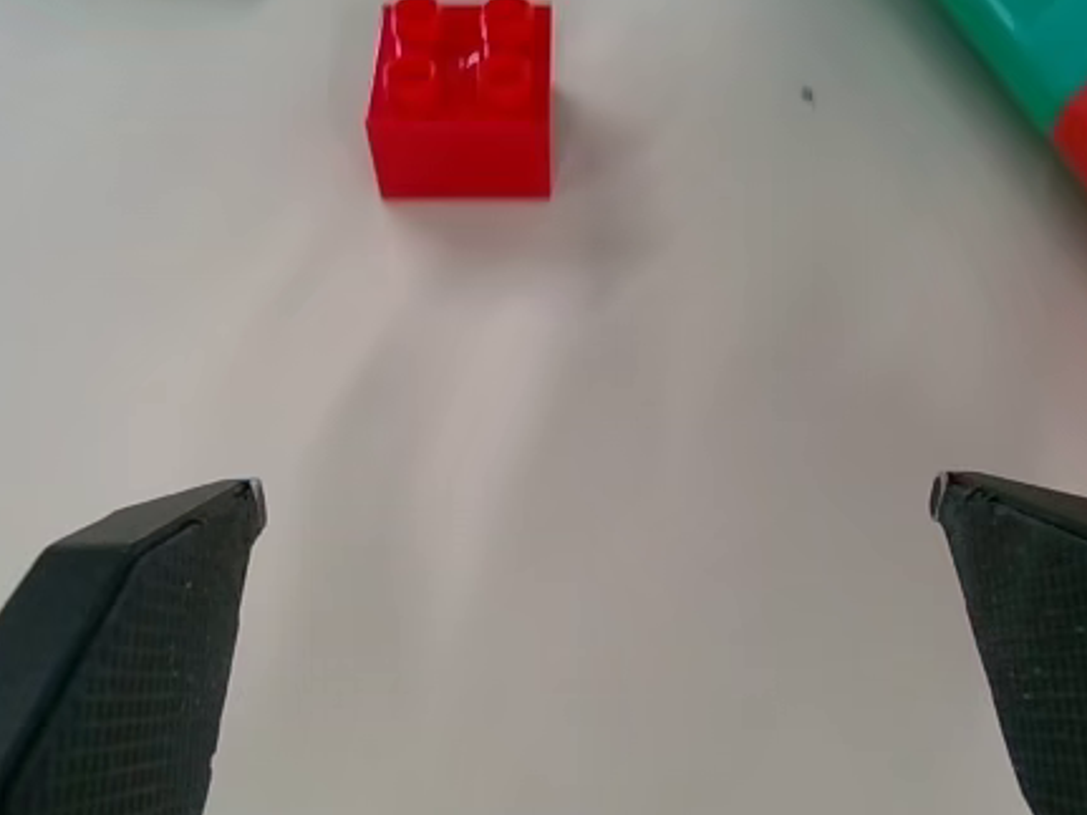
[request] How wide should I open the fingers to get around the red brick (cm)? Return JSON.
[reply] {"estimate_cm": 3}
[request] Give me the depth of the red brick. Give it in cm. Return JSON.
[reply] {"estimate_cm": 18}
